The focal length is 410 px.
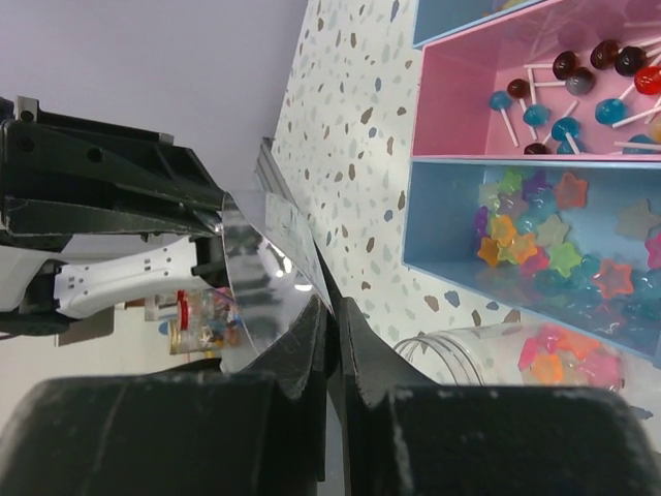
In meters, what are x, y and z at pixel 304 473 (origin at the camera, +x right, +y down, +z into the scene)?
(-0.005, 0.032, 0.059)

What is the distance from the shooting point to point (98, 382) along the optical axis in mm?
33

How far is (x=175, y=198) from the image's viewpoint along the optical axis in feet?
0.757

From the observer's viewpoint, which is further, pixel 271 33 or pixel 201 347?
pixel 201 347

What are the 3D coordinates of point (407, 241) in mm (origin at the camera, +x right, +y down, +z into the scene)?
(48, -9, 282)

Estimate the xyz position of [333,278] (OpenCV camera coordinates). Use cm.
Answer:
(-0.7, 3.2, 53.4)

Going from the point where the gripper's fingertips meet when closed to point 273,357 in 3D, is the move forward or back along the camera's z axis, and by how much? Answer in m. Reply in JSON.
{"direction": "back", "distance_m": 0.062}

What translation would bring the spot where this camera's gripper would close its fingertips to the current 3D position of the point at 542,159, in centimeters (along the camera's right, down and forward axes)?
(9.8, -6.3, 4.2)

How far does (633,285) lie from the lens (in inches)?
8.37

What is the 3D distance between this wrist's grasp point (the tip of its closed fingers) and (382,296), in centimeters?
29.0

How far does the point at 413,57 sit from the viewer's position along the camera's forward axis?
38.9 centimetres

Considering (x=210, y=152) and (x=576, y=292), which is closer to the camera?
(x=576, y=292)

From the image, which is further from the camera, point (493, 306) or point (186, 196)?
point (493, 306)

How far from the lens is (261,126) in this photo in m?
0.759

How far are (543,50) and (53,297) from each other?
1.959 feet

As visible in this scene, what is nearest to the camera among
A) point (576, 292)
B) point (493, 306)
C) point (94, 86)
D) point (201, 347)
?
point (576, 292)

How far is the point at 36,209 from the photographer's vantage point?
0.223m

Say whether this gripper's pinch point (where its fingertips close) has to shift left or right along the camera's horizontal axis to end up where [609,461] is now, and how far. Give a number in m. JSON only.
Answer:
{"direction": "right", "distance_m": 0.021}

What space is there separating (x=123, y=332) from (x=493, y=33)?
2.526 metres

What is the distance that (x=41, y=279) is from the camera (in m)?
0.524

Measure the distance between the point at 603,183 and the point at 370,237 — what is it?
0.257 m

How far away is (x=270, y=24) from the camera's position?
64.1 cm

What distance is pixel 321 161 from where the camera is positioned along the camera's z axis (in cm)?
56.5

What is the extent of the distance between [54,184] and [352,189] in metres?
0.323

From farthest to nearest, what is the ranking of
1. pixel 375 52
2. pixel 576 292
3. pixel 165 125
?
pixel 165 125
pixel 375 52
pixel 576 292

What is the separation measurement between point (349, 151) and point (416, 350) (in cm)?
34.6

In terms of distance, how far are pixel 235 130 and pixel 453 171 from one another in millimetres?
559
